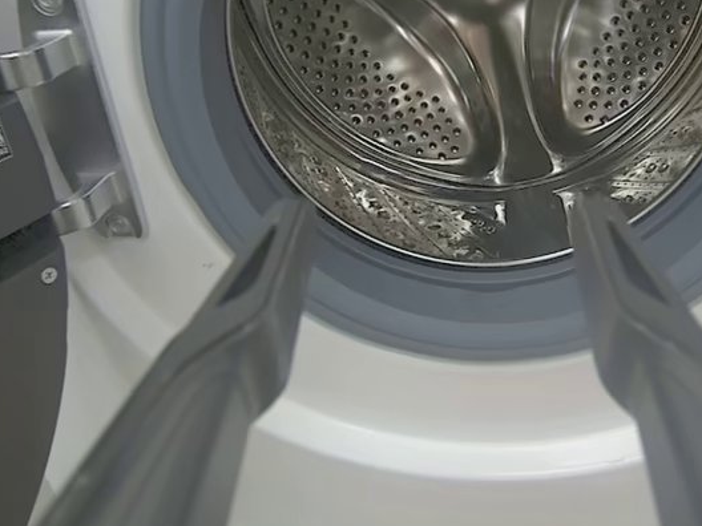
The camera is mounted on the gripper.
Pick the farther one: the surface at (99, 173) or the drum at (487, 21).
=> Out of the surface at (99, 173) and the drum at (487, 21), the one further from the camera is the drum at (487, 21).
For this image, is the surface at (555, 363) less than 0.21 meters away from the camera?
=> no
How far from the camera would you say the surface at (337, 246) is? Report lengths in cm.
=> The surface at (337, 246) has a depth from the camera of 44.1 centimeters.
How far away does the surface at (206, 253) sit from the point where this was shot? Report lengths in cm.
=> From the viewpoint of this photo, the surface at (206, 253) is 39.2 centimeters away.
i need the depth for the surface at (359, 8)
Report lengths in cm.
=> Looking through the camera, the surface at (359, 8) is about 67.6 centimeters away.
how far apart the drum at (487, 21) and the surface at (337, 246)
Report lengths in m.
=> The distance from the drum at (487, 21) to the surface at (337, 246) is 0.351 meters.
